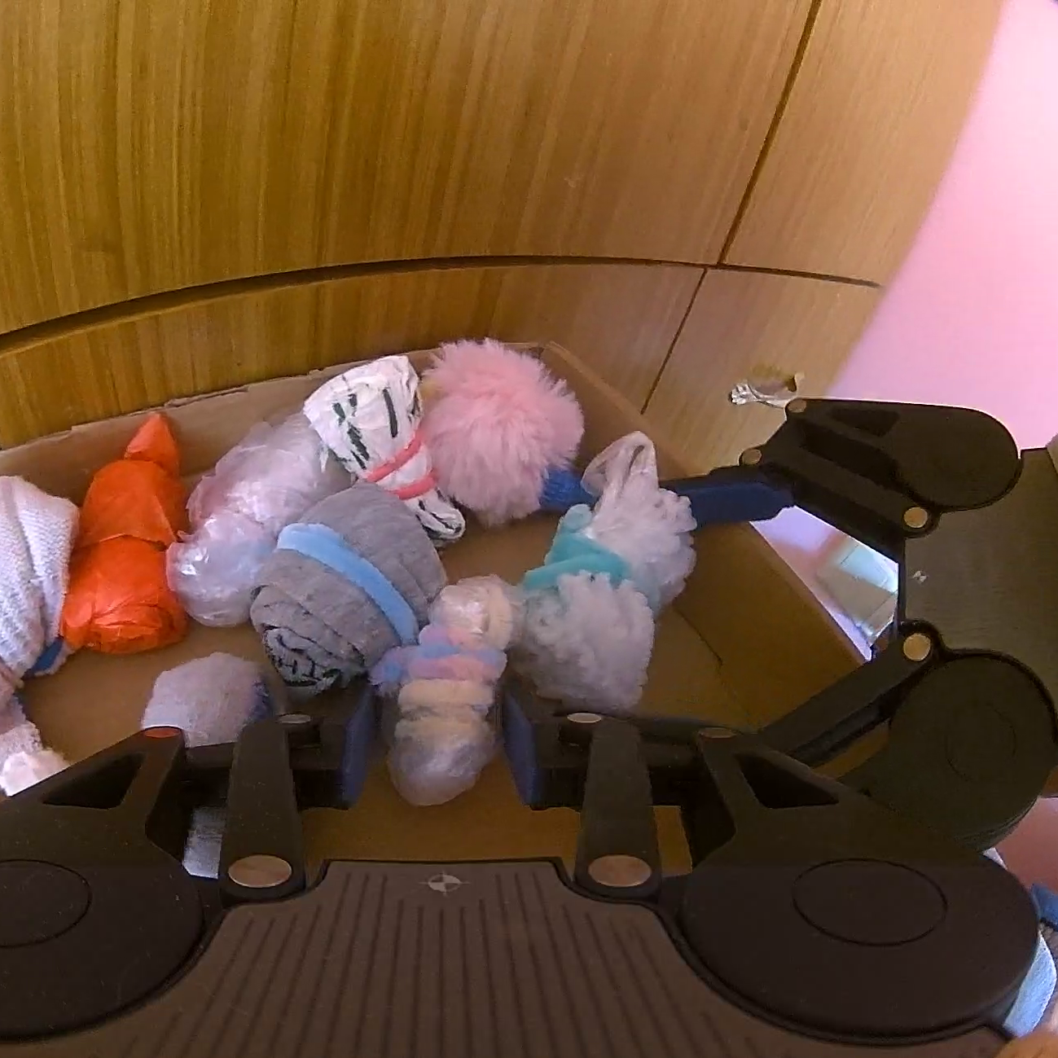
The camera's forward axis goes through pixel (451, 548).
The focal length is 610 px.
> What would the coordinates of the wooden panelling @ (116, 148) be in the camera's reference frame (x right, y down, z forward), in inches?
(-3.4, -4.0, 4.5)
> Camera-frame coordinates of the pink pompom (x right, y down, z forward), in inches?
(0.7, -1.5, 7.5)
